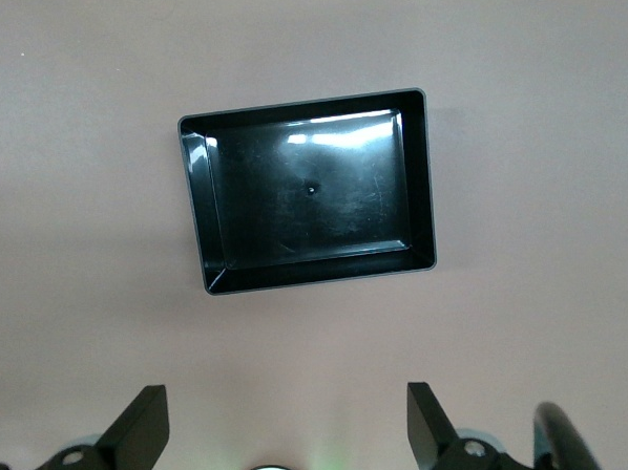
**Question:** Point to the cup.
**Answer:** Can't see any cup

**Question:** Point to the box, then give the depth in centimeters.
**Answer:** 212,214, 63.3cm

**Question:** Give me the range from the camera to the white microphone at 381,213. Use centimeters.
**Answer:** Not in the image

